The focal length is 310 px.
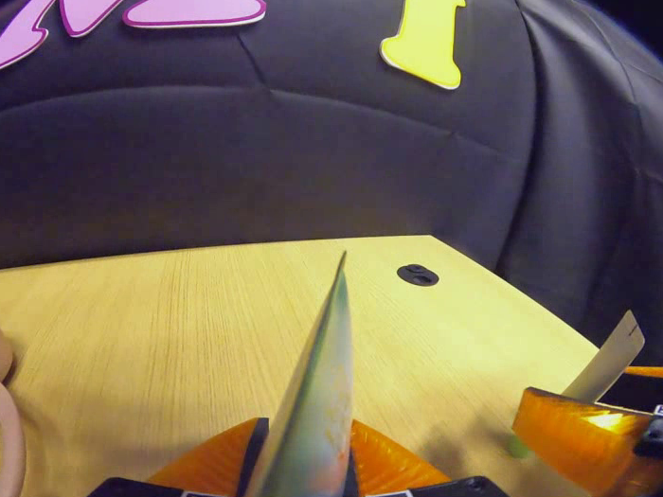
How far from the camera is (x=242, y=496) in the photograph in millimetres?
58

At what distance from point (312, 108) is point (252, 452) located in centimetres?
38.7

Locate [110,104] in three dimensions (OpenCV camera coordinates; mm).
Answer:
(-230, -191, 229)

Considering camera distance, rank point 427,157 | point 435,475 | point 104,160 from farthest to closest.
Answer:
point 427,157 → point 104,160 → point 435,475

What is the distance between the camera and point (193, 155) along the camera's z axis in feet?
1.015

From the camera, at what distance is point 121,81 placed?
0.221 metres

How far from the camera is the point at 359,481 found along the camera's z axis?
0.236 ft

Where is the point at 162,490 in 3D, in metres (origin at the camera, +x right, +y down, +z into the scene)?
(-0.047, 0.079, 0.049)

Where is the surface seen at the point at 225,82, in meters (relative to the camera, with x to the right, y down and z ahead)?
(-0.111, -0.218, 0.282)

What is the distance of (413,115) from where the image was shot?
0.400 m

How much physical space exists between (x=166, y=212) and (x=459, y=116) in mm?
477

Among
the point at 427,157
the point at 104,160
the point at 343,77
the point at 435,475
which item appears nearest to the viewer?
the point at 435,475

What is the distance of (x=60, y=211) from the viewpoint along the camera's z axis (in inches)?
10.29

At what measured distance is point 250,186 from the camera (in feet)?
1.204

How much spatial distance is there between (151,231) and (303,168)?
22.0cm

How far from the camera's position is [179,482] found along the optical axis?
2.36 inches

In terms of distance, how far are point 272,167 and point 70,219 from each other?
273 millimetres

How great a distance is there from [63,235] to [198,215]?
19.3cm

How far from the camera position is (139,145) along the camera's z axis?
10.79 inches

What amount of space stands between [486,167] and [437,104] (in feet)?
0.582

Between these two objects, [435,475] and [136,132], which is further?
[136,132]

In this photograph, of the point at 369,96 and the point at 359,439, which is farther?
the point at 369,96

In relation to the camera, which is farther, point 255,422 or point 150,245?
point 150,245
